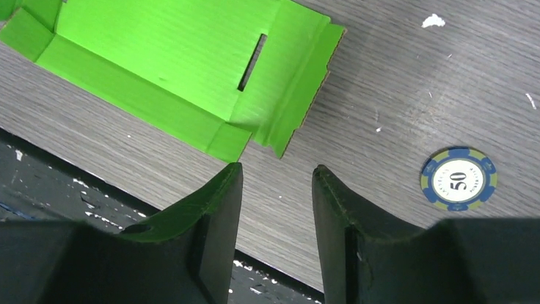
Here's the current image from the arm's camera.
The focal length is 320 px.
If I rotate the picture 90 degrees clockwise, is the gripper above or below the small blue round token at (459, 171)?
above

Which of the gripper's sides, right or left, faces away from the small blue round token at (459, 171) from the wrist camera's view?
left

